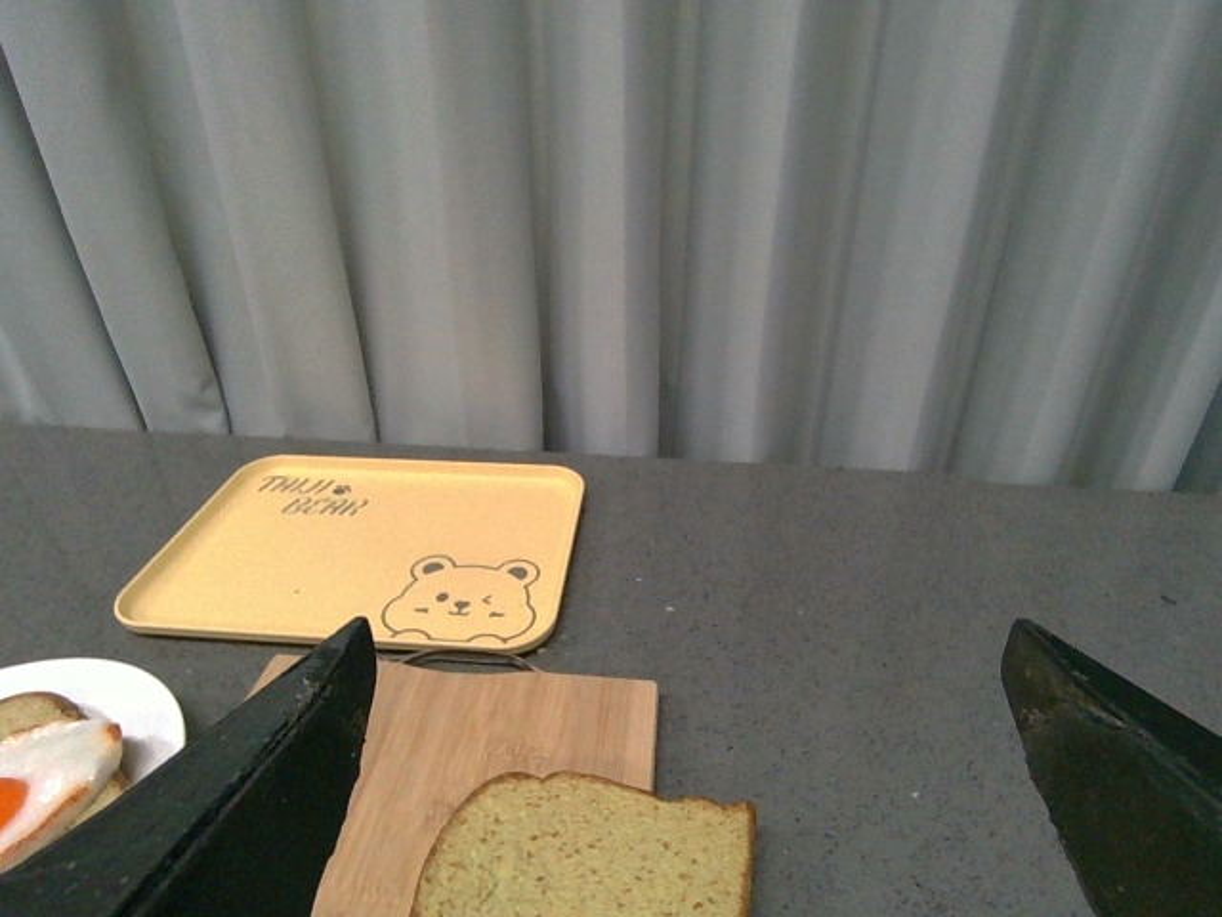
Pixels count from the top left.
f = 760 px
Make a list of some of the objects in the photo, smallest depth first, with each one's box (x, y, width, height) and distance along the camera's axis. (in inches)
- bread slice: [411, 772, 345, 145], 13.8 in
- fried egg: [0, 718, 122, 153], 13.9 in
- bread slice: [0, 692, 130, 135], 15.2 in
- white plate: [0, 657, 185, 124], 16.7 in
- wooden cutting board: [313, 661, 346, 256], 16.7 in
- yellow tray: [115, 457, 469, 196], 23.4 in
- gray curtain: [0, 0, 1222, 489], 24.3 in

